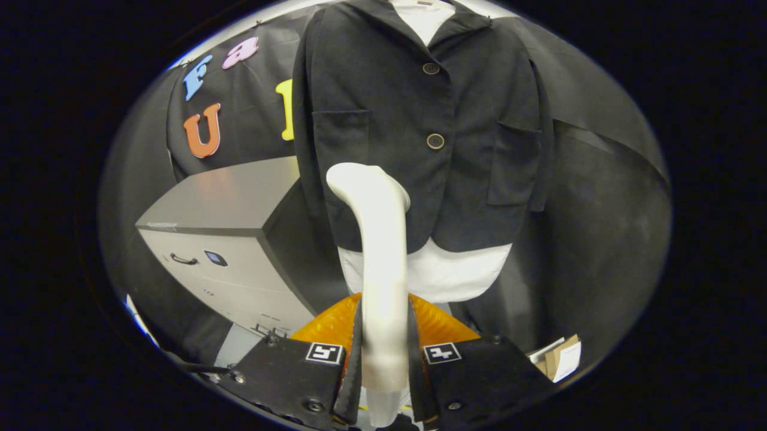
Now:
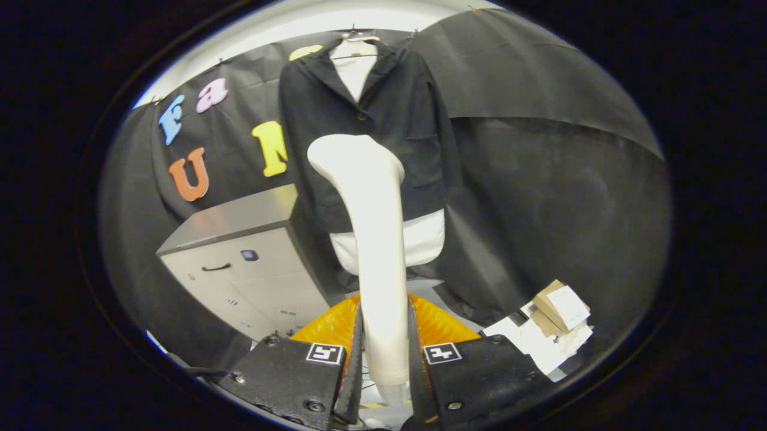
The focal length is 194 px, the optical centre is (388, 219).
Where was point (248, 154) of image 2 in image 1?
[268, 112]
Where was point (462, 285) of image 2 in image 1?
[479, 308]
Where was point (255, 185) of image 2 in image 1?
[270, 147]
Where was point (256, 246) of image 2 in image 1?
[222, 250]
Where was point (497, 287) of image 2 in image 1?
[513, 321]
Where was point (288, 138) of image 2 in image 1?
[302, 90]
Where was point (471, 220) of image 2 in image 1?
[518, 244]
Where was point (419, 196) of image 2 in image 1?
[488, 220]
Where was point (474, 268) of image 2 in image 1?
[498, 295]
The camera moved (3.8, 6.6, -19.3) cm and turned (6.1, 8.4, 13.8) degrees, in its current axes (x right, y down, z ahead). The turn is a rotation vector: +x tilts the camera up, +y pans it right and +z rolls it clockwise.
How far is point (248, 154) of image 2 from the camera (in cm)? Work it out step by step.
In image 1: (268, 112)
Lens distortion: too large to triangulate
Depth ≈ 67.3 cm
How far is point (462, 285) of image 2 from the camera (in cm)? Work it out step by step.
In image 1: (479, 308)
Lens distortion: too large to triangulate
Depth ≈ 116.4 cm
